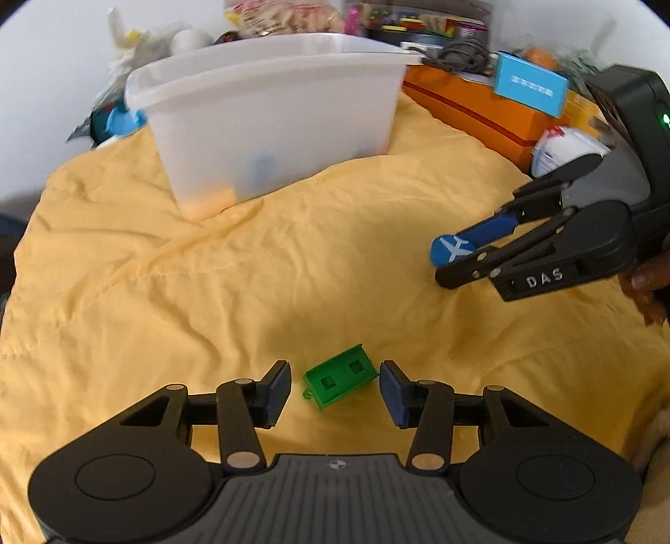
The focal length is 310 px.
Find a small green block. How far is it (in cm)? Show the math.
Location: (331, 380)
Endpoints: (303, 396), (369, 359)
Apparent size = √((369 - 303)² + (396 - 359)²) = 76 px
Actual size ≈ 4.1 cm
Depth = focal length · actual size / apparent size = 310 · 4.1 / 76 = 16.7 cm
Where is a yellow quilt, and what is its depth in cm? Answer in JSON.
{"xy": [131, 299], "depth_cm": 19.7}
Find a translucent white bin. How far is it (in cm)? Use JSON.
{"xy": [247, 118], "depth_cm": 20.8}
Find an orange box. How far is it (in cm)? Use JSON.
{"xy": [506, 125], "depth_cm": 33.1}
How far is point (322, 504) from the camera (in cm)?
4.8
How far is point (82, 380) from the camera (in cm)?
15.6
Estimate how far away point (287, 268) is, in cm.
22.5
